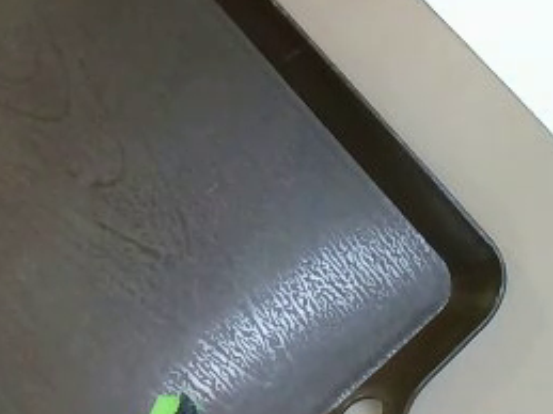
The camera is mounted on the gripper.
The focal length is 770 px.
distance camera point (99,11)
Tell me briefly. -> Maybe 444 millimeters.
How far would I have to move to get from point (329,365) to point (99,11) in a straight line? Tell me briefly. -> About 243 millimeters, straight-line.
What is the depth value of point (500,62)? Tell me briefly. -> 468 millimeters, roughly.
How far does point (524,33) lie from the point of view of this shot? Tell me briefly. -> 477 millimeters.
What is the true 3D distance from point (524,33) to point (75,355)? Tell me briefly. -> About 338 millimeters.
I'd like the distance from the camera to point (329,365). Tell me briefly. -> That's 400 millimeters.
